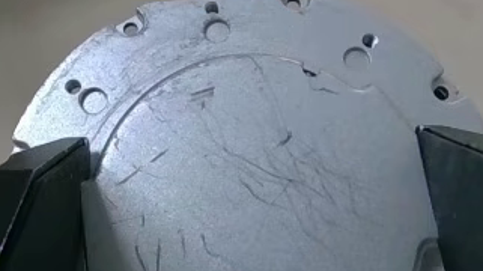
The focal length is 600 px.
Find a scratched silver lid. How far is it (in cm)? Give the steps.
Location: (259, 228)
Edges: (21, 121), (434, 238)
Apparent size = sqrt((434 - 21)**2 + (238 - 121)**2) = 429 px
Real size ~ 7.1 cm
Depth = focal length * real size / apparent size = 600 * 7.1 / 429 = 9.9 cm
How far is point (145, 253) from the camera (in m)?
0.09
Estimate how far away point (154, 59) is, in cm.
10.6
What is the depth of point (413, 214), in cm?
9.4
